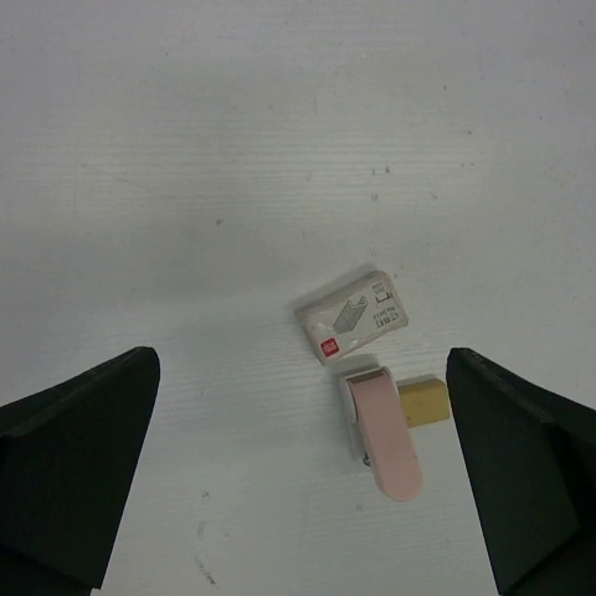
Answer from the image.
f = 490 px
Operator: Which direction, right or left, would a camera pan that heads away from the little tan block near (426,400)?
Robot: Left.
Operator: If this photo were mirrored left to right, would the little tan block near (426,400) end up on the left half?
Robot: Yes.
